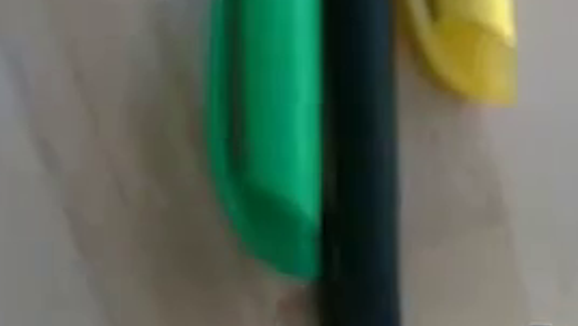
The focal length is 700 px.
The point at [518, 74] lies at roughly 5 in from the camera.
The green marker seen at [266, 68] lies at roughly 4 in from the camera.
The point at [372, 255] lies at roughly 4 in from the camera.
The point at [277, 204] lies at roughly 4 in from the camera.
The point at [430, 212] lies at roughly 5 in from the camera.
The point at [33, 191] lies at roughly 5 in from the camera.
